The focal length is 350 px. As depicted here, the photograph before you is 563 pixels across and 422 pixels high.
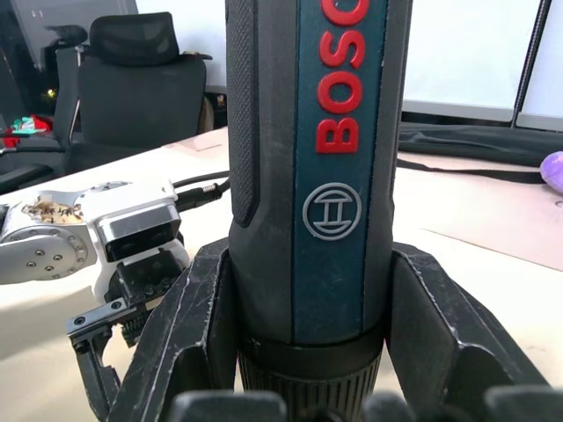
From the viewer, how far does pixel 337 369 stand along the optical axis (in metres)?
0.074

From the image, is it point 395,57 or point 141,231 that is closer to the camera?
point 395,57

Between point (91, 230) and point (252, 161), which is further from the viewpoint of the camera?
point (91, 230)

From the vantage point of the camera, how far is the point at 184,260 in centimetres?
20.5

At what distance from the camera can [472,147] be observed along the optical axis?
51.7 cm

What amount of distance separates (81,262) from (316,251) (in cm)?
23.4

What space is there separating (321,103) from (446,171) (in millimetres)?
498

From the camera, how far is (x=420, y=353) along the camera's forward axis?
0.219 ft

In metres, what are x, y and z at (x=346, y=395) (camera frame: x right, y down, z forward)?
(0.015, 0.043, 0.078)

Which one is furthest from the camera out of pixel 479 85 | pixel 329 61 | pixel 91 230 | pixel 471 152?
pixel 479 85

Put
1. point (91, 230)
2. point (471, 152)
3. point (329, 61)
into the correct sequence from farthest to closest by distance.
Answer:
1. point (471, 152)
2. point (91, 230)
3. point (329, 61)

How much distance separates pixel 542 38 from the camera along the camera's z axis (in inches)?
24.77

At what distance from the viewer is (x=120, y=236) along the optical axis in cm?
16.7

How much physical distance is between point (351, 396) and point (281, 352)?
0.068 ft

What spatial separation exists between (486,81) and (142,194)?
2.457ft

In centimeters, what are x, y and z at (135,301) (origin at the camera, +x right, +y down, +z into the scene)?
(-7.8, 5.1, 18.3)

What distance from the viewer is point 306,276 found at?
0.226ft

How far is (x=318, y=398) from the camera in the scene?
7.7 cm

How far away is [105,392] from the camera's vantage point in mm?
151

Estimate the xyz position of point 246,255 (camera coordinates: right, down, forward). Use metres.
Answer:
(-0.007, 0.010, 0.072)

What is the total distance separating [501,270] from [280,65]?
318mm

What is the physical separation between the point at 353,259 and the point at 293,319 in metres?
0.018
